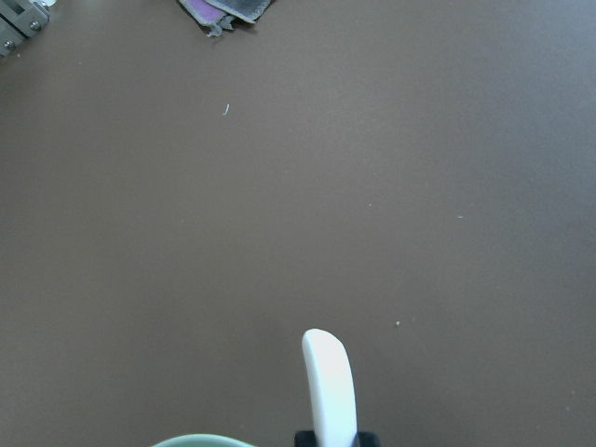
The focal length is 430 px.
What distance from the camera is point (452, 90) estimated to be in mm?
298

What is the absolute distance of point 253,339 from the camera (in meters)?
0.28

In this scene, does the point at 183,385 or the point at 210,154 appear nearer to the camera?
the point at 183,385

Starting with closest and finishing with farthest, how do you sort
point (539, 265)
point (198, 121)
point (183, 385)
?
1. point (539, 265)
2. point (183, 385)
3. point (198, 121)

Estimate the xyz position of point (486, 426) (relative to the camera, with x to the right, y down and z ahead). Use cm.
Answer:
(9.8, 10.7, 22.5)

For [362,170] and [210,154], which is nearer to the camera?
[362,170]

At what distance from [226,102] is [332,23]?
10.7cm

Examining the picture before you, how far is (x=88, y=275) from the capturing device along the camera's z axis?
1.082 feet

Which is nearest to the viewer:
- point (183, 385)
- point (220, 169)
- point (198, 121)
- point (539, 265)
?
point (539, 265)

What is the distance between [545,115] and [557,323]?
0.428 feet

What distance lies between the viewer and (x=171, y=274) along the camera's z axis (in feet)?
1.02

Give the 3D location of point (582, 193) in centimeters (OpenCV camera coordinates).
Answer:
(16.6, -1.7, 25.1)

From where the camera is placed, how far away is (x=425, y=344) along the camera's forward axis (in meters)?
0.25

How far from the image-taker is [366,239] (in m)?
0.28

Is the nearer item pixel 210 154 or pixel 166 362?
pixel 166 362

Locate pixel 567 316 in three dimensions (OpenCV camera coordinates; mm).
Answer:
(145, 51, 232)

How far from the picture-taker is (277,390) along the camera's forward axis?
0.26 m

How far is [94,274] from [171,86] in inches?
6.72

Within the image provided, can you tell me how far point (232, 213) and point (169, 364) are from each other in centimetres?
11.1

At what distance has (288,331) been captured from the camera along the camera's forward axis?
10.71 inches

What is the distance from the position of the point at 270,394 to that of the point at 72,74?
1.165 ft

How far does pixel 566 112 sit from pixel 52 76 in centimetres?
44.6

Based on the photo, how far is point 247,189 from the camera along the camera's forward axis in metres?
0.32
